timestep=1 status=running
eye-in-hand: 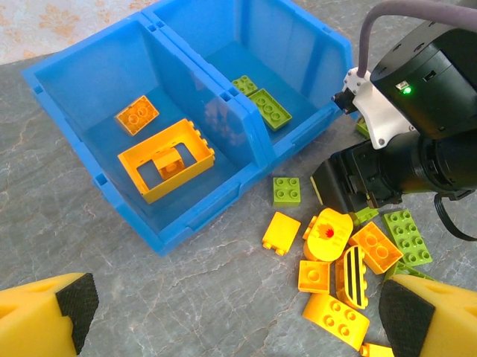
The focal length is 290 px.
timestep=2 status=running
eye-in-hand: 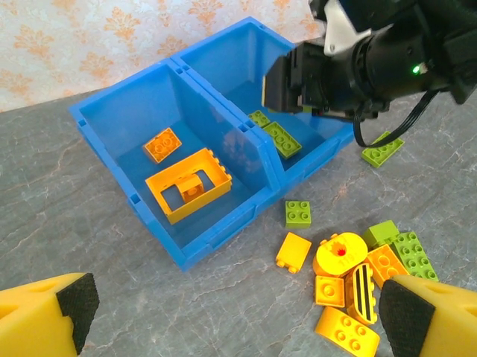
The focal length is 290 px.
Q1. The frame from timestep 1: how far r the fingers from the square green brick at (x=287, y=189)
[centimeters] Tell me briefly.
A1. Approximately 26.8 centimetres.

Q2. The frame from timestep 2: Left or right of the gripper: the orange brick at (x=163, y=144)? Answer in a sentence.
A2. It's left for the orange brick at (x=163, y=144).

